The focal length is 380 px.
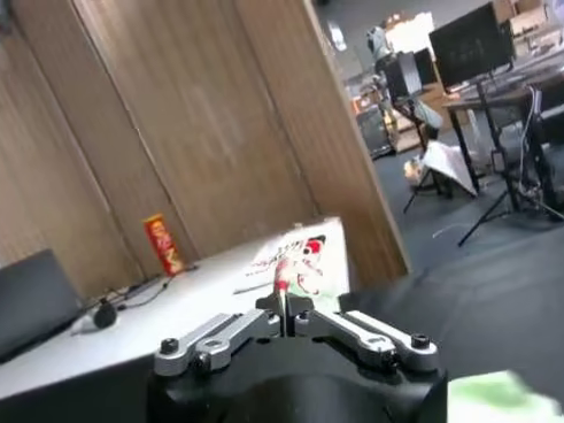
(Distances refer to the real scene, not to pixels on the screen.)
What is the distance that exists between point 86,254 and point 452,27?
2104 millimetres

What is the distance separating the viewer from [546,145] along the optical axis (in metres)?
3.396

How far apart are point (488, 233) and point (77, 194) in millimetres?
2248

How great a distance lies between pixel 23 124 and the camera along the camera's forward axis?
146.1 centimetres

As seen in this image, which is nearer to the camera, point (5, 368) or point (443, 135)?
point (5, 368)

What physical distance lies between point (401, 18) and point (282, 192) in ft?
20.127

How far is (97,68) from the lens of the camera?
1.287 m

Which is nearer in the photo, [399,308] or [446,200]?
[399,308]

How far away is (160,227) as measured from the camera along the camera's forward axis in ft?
4.064

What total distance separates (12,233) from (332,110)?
4.512 feet

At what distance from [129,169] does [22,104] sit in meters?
0.535

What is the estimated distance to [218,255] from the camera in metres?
1.238

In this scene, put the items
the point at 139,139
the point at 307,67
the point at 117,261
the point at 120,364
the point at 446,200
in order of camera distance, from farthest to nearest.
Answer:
the point at 446,200 → the point at 117,261 → the point at 139,139 → the point at 307,67 → the point at 120,364

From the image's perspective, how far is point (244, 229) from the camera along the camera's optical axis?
1.447m

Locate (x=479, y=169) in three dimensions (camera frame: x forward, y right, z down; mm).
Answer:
(3274, 1687, -358)

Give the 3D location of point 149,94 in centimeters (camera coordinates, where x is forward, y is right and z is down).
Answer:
(129.3, -46.0, -40.5)

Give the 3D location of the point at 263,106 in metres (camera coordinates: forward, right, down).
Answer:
(1.346, -0.066, -0.374)

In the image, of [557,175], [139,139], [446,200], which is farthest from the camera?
[446,200]

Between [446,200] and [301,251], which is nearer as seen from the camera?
[301,251]

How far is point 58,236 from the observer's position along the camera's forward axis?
5.009 ft

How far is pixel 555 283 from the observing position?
456 mm

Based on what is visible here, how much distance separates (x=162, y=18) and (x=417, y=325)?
123.0 centimetres

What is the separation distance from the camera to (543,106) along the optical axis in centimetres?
341.6
